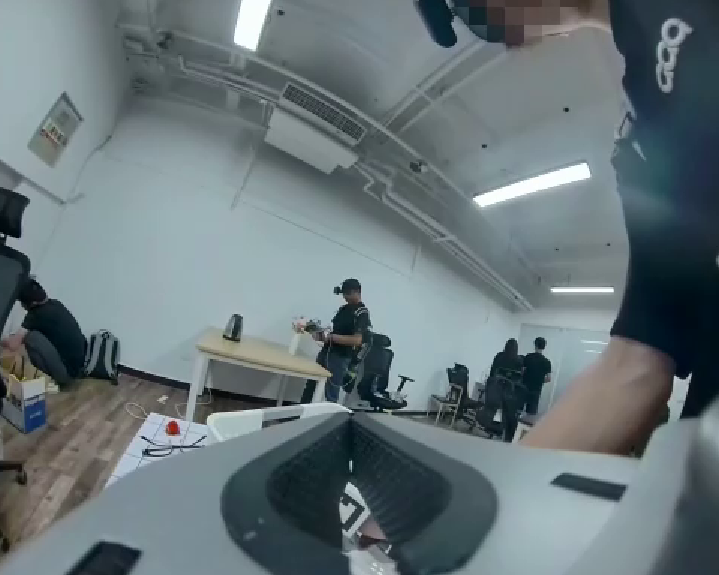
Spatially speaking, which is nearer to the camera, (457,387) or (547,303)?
(457,387)

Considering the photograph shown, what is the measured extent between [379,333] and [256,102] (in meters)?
3.472

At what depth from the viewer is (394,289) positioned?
3336 mm

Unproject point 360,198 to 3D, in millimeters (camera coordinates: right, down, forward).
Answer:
(20, -1257, 3093)

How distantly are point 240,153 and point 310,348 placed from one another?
250.5 cm

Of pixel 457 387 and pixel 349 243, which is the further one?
pixel 457 387

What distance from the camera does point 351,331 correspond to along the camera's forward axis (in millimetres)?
2064

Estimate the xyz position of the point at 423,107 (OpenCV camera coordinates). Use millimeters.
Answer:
(707, -1953, 2081)

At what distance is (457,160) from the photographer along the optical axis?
9.357 feet

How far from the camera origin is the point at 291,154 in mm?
2599

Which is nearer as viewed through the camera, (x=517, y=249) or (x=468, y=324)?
(x=517, y=249)

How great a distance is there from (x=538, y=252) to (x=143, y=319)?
6.728 m

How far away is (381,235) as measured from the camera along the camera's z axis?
3247 millimetres

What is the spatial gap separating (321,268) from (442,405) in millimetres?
3055

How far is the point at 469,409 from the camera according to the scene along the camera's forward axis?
3.624 metres

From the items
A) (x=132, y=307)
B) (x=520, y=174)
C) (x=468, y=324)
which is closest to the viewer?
(x=132, y=307)

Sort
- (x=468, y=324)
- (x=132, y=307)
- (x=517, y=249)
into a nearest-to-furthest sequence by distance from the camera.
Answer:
(x=132, y=307) < (x=517, y=249) < (x=468, y=324)

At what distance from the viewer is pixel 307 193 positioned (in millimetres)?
2702

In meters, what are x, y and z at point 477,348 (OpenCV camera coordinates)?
(2.523, 1.262, 4.468)

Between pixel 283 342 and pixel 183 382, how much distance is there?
121.4 cm

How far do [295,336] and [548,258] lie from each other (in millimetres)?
5509

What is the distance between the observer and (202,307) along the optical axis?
2051mm

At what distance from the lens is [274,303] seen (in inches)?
96.66
